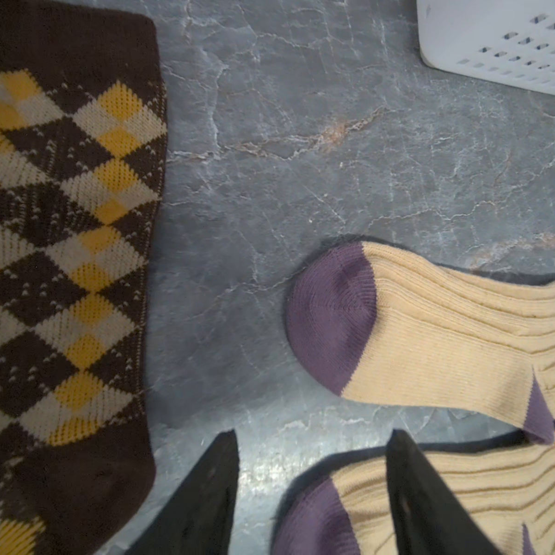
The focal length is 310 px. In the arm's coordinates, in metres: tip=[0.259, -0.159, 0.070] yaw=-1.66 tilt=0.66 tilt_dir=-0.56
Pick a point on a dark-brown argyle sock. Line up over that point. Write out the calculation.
Dark-brown argyle sock: at (10, 463)
Where the gripper would land: (266, 399)
Offset right in the picture ≈ -0.093 m
Offset up in the picture ≈ -0.010 m
Picture right, in the arm's axes = (cos(yaw), sin(yaw)) = (cos(-1.66), sin(-1.66)) = (-0.089, -0.996)
Picture up, in the arm's axes = (-sin(yaw), cos(yaw)) = (0.996, -0.089)
Move = offset right · picture right + offset up · picture up = -0.093 · (-0.089, -0.996) + (-0.010) · (0.996, -0.089) = (-0.002, 0.094) m
Target = tip + move = (0.259, -0.159) + (-0.002, 0.094) = (0.257, -0.065) m
Length of the move = √((-0.002)² + 0.094²) = 0.094 m
Lined up already (within 0.02 m)? 0.094 ≥ 0.02, so no
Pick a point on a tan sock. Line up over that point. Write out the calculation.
Tan sock: at (399, 332)
Where the gripper would land: (266, 399)
Offset right in the picture ≈ 0.067 m
Offset up in the picture ≈ 0.029 m
Picture right, in the arm's axes = (cos(yaw), sin(yaw)) = (cos(-1.66), sin(-1.66)) = (-0.089, -0.996)
Picture up, in the arm's axes = (-sin(yaw), cos(yaw)) = (0.996, -0.089)
Move = offset right · picture right + offset up · picture up = 0.067 · (-0.089, -0.996) + 0.029 · (0.996, -0.089) = (0.023, -0.069) m
Target = tip + move = (0.259, -0.159) + (0.023, -0.069) = (0.282, -0.228) m
Length of the move = √(0.023² + (-0.069)²) = 0.073 m
Lined up already (within 0.02 m)? 0.073 ≥ 0.02, so no
